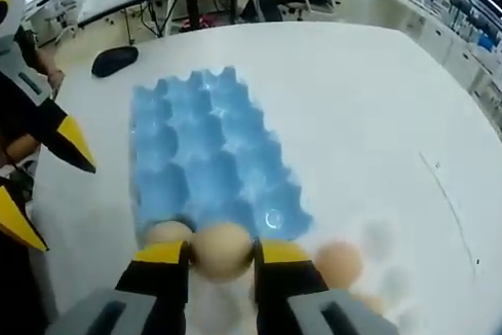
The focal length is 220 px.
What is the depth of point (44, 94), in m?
0.124
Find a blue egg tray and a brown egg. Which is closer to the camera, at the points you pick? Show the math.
Blue egg tray: at (207, 165), depth ≈ 20.6 cm
Brown egg: at (223, 246), depth ≈ 10.0 cm
Depths: 10.0 < 20.6
Answer: brown egg
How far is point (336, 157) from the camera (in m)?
0.240
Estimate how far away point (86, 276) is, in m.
0.155
